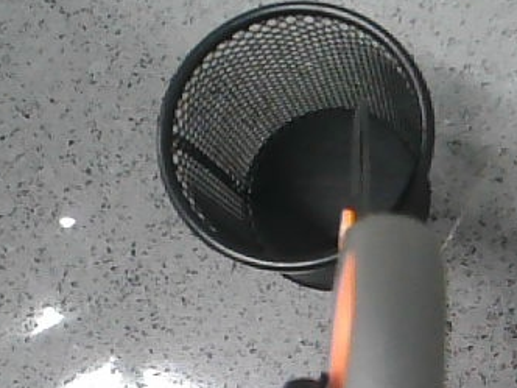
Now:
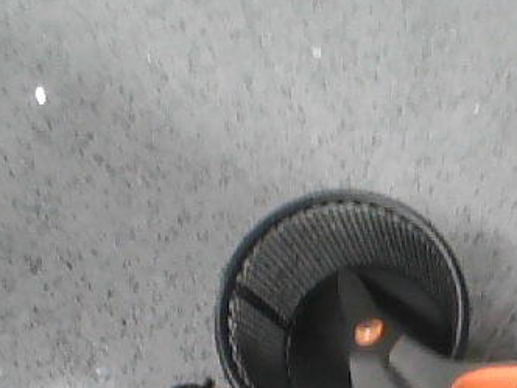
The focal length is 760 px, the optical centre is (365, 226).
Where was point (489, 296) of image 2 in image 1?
[477, 128]
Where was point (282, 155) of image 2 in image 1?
out of view
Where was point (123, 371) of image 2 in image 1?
[91, 221]
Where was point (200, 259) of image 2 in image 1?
hidden
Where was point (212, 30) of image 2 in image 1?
out of view
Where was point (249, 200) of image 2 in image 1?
hidden
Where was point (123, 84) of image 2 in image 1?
out of view
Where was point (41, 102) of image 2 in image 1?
out of view
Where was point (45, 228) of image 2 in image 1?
out of view
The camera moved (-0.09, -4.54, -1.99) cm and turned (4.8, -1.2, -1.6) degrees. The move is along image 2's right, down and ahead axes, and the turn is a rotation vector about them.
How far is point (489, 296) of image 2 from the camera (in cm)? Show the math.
Match in image 1: (477, 128)
Lens distortion: small
Corrected for the turn = (477, 128) rotated by (-4.8, 1.2, 1.6) degrees = (494, 195)
Shift in y = 195 − 296 = -101 px
Pixels from centre = 195 − 226 = -31 px
Depth = (focal length × move down − pixels from centre × move ahead) ÷ shift = (760 × (-4.54) − (-31) × (-1.99)) ÷ (-101) = (-3450.4 − 61.69) ÷ (-101) = -3512.09 ÷ (-101) = 34.8 cm
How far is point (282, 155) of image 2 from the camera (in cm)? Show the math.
Match in image 1: out of view, so can't triangulate
Depth by eye ≈ 39.0 cm
